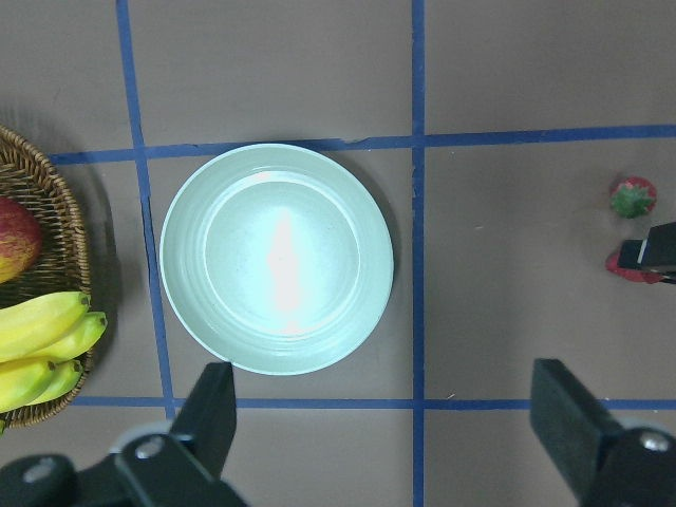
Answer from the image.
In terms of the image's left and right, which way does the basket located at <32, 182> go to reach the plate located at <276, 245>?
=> right
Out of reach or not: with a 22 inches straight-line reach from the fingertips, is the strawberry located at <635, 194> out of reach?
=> No
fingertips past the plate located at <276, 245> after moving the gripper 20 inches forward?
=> Yes
